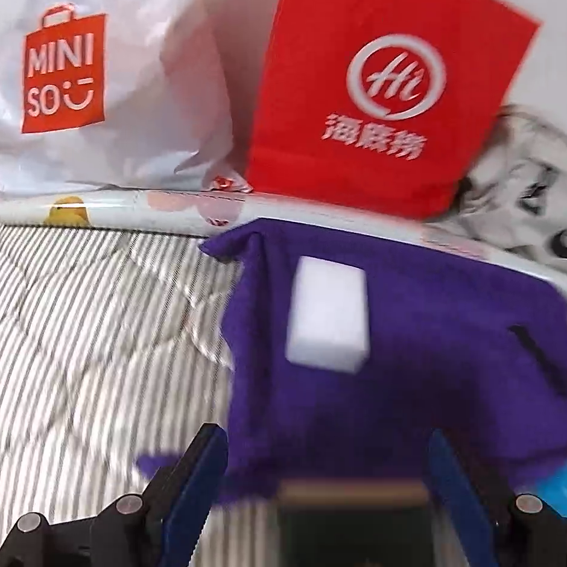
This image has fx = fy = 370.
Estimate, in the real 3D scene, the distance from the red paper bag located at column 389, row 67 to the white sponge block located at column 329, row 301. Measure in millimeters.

212 mm

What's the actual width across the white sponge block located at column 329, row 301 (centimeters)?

5.4 cm

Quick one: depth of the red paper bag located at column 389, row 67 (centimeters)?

25.5 cm

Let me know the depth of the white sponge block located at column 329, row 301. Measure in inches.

10.3 in

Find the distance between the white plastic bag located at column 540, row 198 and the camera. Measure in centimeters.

36.2 cm

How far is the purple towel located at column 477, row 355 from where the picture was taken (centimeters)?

32.2 cm

